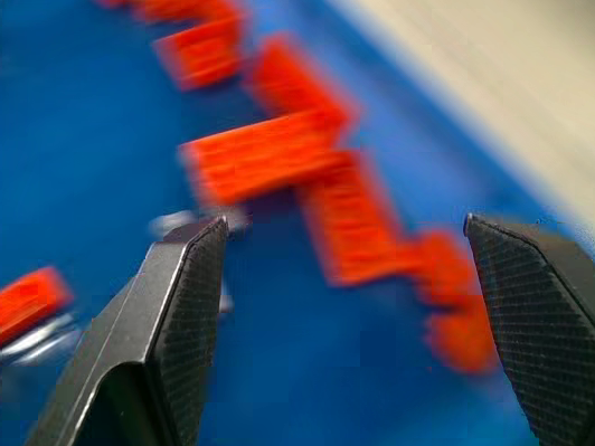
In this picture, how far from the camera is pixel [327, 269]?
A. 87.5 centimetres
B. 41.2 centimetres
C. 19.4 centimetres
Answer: C.
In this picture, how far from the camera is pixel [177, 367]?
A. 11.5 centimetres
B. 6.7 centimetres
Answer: B.
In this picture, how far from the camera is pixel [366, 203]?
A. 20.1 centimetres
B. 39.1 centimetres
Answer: A.
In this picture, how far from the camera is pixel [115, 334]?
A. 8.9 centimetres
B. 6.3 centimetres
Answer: B.
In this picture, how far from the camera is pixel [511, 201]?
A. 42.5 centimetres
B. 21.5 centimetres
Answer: B.
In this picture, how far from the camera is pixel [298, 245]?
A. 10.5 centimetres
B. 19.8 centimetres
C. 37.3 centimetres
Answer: B.
